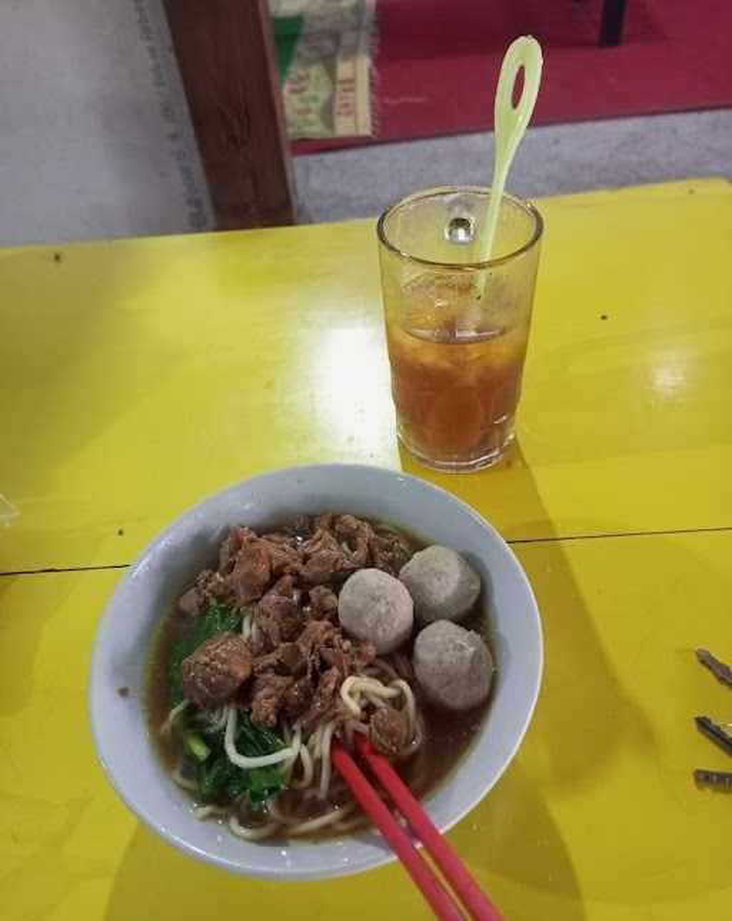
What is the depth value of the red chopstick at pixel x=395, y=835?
0.454 m
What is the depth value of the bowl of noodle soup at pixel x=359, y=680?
0.513 m
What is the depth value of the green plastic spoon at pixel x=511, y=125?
0.552 m
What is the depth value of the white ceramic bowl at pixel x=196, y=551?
0.554 m
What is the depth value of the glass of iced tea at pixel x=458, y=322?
0.613 m
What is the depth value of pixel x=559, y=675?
0.564 m
